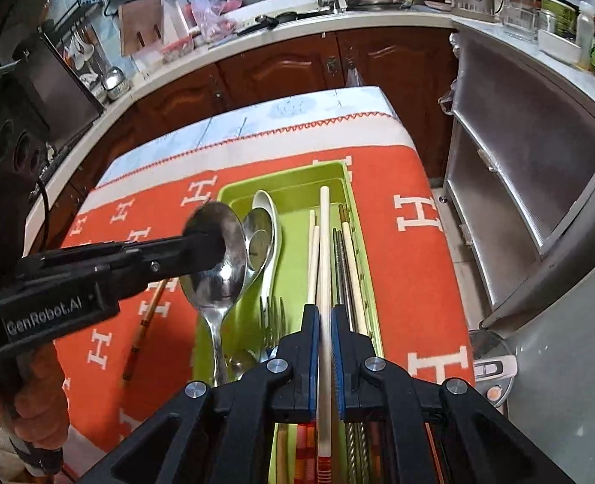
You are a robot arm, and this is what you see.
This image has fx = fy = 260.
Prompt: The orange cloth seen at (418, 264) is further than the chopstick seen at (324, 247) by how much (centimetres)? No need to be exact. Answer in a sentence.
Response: Subtracting the depth of the chopstick seen at (324, 247) from that of the orange cloth seen at (418, 264) gives 6 centimetres.

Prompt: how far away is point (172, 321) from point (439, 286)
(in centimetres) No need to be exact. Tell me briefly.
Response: Point (439, 286) and point (172, 321) sit about 24 centimetres from each other.

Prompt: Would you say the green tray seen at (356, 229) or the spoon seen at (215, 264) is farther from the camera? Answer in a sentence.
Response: Checking the green tray seen at (356, 229) against the spoon seen at (215, 264), the farther from the camera turns out to be the green tray.

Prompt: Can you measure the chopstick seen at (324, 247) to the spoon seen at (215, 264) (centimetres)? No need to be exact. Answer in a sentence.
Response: Measured in 3D, the distance from the chopstick seen at (324, 247) to the spoon seen at (215, 264) is 6 centimetres.

